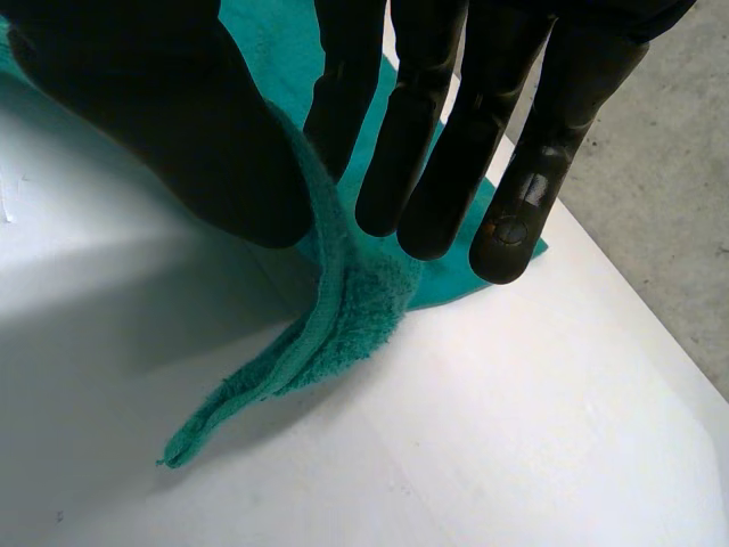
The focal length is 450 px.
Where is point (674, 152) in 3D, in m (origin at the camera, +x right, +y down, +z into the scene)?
(0.384, -0.144, 0.543)

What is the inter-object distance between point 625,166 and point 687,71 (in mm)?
120

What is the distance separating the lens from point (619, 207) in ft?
1.941

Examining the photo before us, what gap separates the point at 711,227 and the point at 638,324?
6.21 inches

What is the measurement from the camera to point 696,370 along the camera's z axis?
0.564 m

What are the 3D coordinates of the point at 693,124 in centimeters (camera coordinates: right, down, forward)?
(39.4, -17.2, 52.7)

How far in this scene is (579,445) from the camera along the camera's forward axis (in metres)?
0.273

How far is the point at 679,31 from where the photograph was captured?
1.679 ft

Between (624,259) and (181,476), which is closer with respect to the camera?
(181,476)

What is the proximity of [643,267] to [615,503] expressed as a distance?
426mm

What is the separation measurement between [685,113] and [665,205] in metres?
0.110

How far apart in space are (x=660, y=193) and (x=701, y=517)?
38.9 centimetres

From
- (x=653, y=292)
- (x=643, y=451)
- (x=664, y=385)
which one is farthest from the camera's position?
(x=653, y=292)

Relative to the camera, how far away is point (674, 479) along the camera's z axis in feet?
1.095

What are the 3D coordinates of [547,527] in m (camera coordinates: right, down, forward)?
(0.089, 0.123, 0.212)

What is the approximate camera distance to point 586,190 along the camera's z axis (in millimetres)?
608

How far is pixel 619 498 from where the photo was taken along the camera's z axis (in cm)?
26.7

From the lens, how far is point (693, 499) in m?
0.334

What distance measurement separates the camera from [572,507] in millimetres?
233

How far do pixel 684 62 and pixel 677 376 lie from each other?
362 millimetres

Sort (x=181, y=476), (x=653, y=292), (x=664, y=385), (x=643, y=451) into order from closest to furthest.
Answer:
(x=181, y=476), (x=643, y=451), (x=664, y=385), (x=653, y=292)

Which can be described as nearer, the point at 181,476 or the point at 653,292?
the point at 181,476

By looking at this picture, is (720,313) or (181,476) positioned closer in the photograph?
(181,476)
